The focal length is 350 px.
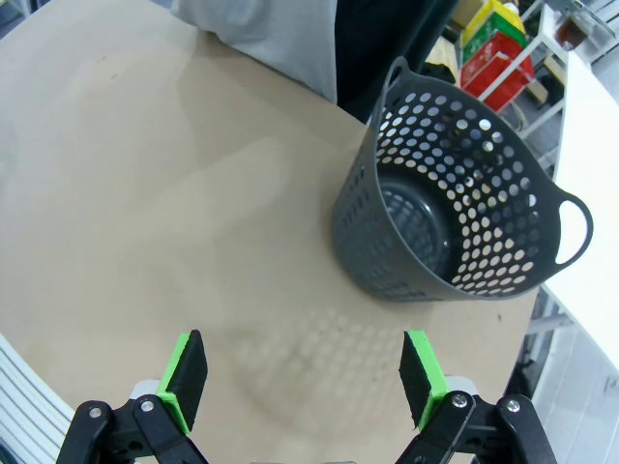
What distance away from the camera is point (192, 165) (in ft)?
1.488

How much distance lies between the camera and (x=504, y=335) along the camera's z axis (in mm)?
492

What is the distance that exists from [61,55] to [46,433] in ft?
2.002

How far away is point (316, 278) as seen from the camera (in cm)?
44.8

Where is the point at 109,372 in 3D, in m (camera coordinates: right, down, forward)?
(-0.239, 0.157, 0.352)

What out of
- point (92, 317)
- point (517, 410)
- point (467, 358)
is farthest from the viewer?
point (467, 358)

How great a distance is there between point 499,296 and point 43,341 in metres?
0.528

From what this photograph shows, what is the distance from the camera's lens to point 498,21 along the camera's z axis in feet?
5.009

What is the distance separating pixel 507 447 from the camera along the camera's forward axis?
0.272ft

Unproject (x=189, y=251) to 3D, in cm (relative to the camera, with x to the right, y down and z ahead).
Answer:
(-15.0, 1.3, 41.9)

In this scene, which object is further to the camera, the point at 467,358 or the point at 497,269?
the point at 467,358

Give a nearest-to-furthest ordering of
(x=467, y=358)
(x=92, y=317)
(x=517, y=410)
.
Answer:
(x=517, y=410) → (x=92, y=317) → (x=467, y=358)

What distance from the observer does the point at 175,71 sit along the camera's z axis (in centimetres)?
49.3

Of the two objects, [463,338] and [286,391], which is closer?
[286,391]

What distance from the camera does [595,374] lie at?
3.472 ft

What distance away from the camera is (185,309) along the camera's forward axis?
39.7 cm

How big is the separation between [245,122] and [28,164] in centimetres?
34.3

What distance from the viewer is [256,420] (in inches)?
14.88

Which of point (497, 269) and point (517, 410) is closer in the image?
point (517, 410)

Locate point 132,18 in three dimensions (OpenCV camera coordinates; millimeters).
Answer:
(-335, -420, 508)

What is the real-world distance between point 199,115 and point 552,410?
66.03 inches

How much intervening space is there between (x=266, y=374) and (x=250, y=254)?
150 millimetres

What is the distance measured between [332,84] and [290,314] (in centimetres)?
34.8
